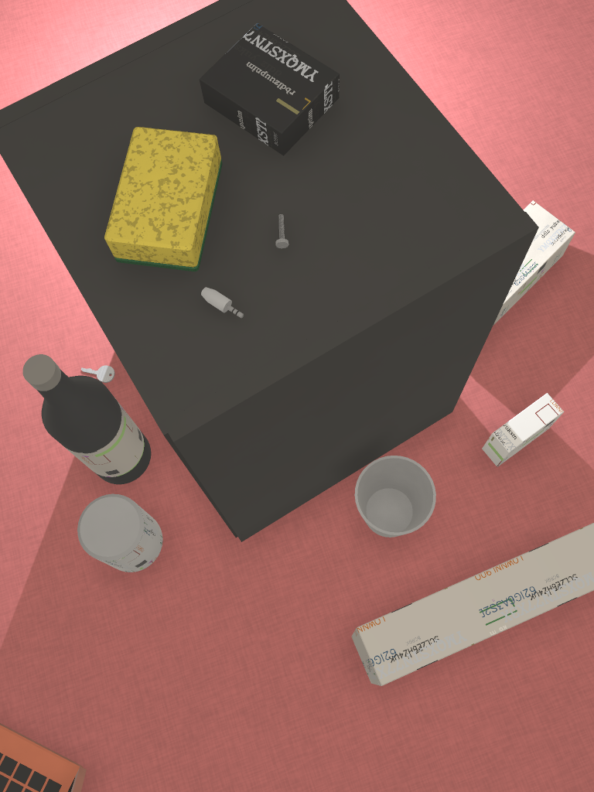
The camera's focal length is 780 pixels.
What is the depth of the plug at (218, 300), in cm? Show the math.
Actual size: about 3.6 cm
Opposite edges: (202, 290), (242, 316)
Apparent size = sqrt((242 - 202)^2 + (316 - 290)^2) = 48 px
Distance = focal length * actual size / apparent size = 780 * 3.6 / 48 = 58.5 cm
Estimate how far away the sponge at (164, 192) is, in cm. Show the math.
Actual size: about 10.3 cm
Opposite edges: (148, 265), (178, 132)
Apparent size = sqrt((178 - 148)^2 + (265 - 132)^2) = 136 px
Distance = focal length * actual size / apparent size = 780 * 10.3 / 136 = 59.1 cm
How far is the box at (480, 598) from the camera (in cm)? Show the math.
Actual size: about 5.5 cm
Opposite edges: (471, 577), (496, 634)
Apparent size = sqrt((496 - 471)^2 + (634 - 577)^2) = 62 px
Distance = focal length * actual size / apparent size = 780 * 5.5 / 62 = 69.2 cm
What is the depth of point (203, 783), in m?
0.871
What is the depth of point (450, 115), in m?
1.154
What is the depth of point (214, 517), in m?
0.970
